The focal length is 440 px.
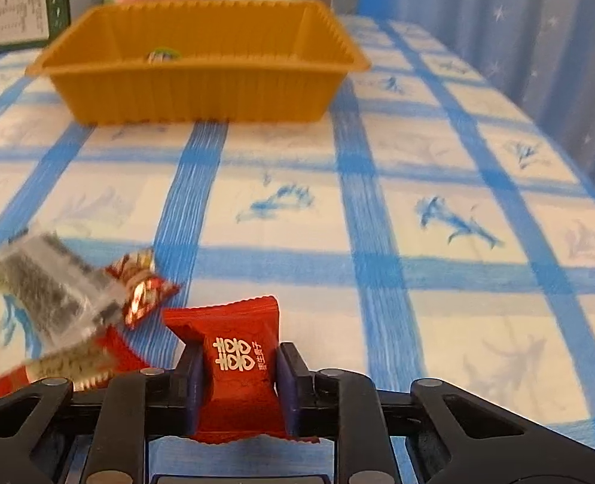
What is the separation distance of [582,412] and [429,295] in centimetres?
11.0

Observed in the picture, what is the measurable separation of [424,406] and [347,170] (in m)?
0.260

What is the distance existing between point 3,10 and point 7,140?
1.054ft

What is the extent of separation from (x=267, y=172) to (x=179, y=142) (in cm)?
8.1

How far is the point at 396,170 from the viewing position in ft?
1.096

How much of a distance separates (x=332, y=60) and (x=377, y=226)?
185mm

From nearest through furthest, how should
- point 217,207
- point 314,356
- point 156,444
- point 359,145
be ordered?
point 156,444
point 314,356
point 217,207
point 359,145

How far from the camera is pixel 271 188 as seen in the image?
30.2 centimetres

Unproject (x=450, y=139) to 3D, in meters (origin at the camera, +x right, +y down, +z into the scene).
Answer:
(0.141, -0.092, 0.384)

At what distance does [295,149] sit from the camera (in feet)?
1.129

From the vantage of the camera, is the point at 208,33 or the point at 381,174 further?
the point at 208,33

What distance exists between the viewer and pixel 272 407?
12.5 cm

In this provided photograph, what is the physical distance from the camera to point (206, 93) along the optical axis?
0.335 meters

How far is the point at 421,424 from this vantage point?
0.267ft

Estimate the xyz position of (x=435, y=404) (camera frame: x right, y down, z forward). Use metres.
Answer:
(0.028, 0.032, 0.081)

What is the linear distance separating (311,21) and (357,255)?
1.047ft

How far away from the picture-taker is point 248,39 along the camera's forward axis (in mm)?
472

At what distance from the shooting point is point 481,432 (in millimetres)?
76

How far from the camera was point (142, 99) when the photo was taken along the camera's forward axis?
1.086ft

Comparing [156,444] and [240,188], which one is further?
[240,188]

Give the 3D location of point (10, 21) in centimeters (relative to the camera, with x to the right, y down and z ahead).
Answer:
(-39.9, -32.2, 48.6)

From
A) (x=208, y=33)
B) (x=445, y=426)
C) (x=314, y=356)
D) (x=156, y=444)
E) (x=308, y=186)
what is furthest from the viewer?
(x=208, y=33)

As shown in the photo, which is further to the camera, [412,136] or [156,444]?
[412,136]
